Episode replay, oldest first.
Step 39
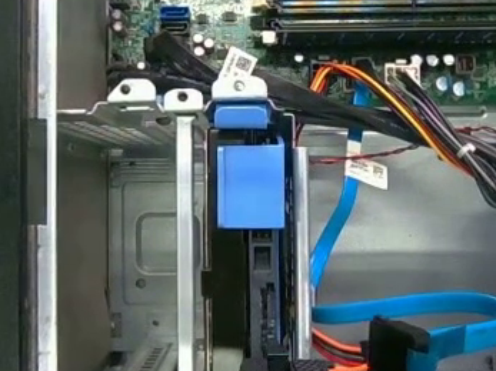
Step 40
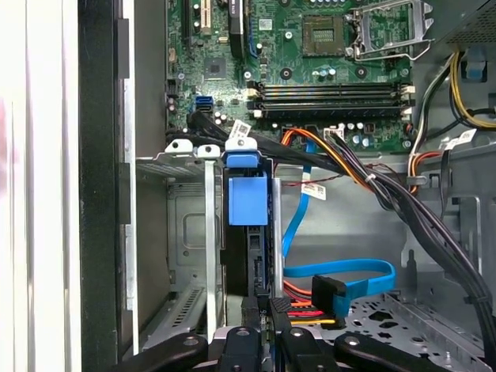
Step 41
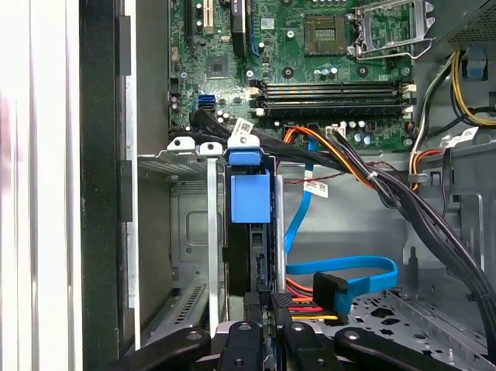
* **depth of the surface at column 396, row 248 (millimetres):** 324
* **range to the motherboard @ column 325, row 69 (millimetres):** 304
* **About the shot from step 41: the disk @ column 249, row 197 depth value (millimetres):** 168
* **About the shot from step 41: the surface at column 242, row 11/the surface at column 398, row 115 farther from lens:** surface at column 398, row 115
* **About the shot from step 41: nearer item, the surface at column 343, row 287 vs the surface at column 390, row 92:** surface at column 343, row 287
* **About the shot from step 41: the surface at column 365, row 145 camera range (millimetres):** 307
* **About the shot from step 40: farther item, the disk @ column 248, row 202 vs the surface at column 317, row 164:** surface at column 317, row 164
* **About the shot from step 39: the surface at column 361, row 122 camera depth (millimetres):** 270
